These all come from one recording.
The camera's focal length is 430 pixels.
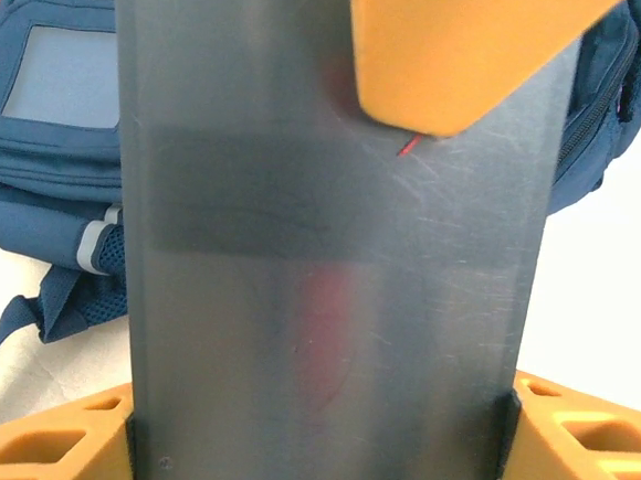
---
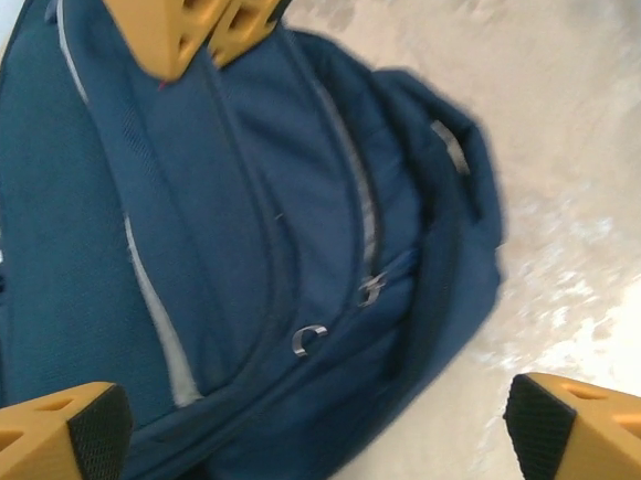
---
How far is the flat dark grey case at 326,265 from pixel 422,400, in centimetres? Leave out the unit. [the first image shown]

2.9

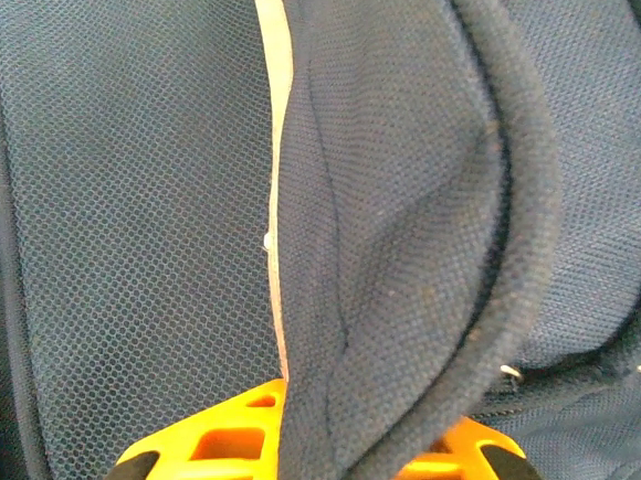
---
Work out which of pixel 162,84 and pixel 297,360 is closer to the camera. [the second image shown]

pixel 162,84

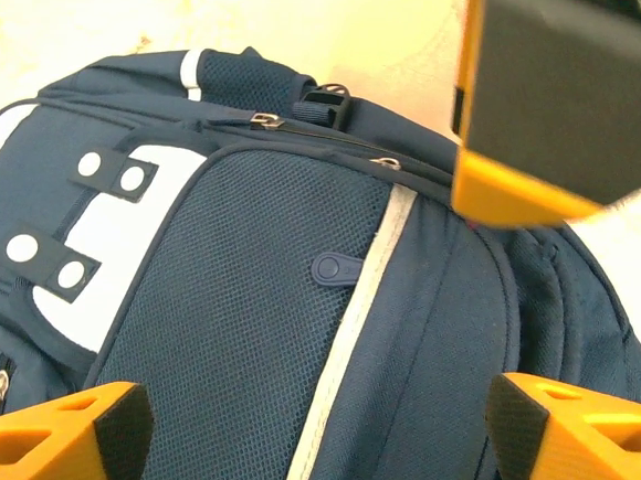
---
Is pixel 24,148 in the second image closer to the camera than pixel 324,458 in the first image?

No.

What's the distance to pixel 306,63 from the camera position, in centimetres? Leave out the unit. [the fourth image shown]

33.4

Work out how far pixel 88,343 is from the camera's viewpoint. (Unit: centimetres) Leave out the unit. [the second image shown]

18.8

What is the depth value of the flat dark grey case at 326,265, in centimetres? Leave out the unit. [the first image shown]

6.7

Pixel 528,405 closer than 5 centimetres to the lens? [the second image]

No.

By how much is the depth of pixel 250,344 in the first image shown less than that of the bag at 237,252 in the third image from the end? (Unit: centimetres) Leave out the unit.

7.4

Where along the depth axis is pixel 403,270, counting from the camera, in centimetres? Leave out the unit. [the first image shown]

6.8

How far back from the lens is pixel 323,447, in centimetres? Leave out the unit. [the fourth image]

15.0

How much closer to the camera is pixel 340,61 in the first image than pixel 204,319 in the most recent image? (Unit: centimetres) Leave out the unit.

12.7

